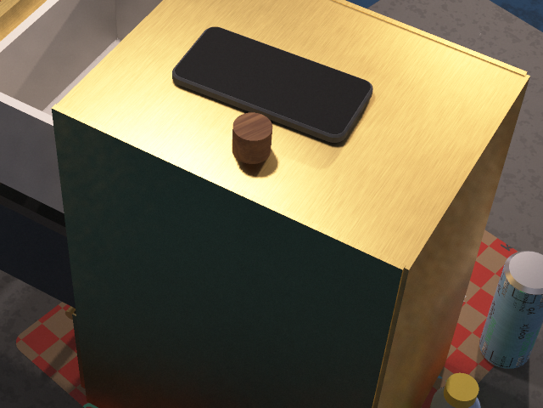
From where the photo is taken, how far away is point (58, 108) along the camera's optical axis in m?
0.847

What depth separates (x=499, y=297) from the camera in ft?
3.717

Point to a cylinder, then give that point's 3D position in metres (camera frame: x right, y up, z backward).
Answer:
(252, 138), at (-0.013, 0.045, -0.805)

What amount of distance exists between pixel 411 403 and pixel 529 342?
15.8 centimetres

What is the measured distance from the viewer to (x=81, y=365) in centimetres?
111.6

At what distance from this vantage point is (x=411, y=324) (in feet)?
2.862

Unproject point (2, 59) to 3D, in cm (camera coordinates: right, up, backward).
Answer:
(-21.5, 11.5, -93.6)

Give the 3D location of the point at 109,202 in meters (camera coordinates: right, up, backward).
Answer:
(-0.124, 0.001, -0.890)

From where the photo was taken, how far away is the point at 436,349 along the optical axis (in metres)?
1.080

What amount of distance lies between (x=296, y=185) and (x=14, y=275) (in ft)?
1.213

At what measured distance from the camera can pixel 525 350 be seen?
1171mm

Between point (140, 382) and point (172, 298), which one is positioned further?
point (140, 382)

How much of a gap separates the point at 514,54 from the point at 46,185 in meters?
0.788

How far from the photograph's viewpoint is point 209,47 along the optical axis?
888 millimetres

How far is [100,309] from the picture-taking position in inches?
39.68

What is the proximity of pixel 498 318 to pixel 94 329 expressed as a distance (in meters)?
0.396

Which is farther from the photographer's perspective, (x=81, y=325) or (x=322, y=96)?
(x=81, y=325)

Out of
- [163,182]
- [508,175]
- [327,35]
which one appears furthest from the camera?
[508,175]
